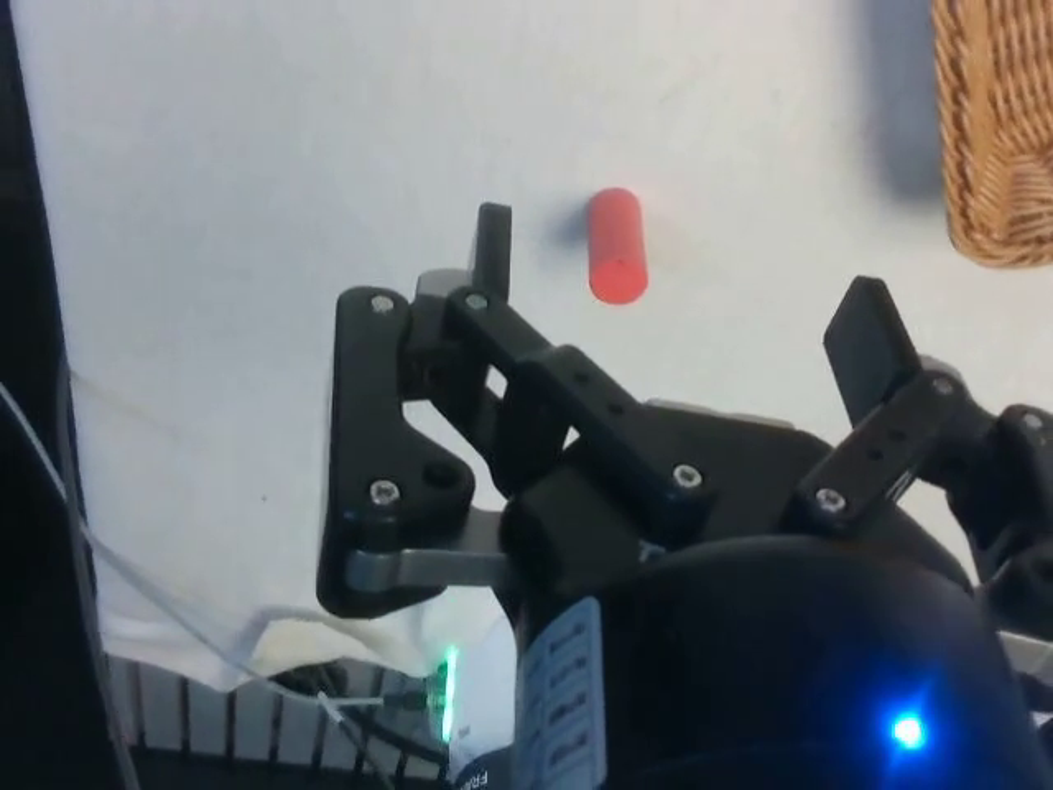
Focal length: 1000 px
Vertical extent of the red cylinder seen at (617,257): 6.2 cm
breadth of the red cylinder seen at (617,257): 2.6 cm
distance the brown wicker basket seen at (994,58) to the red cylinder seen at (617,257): 18.9 cm
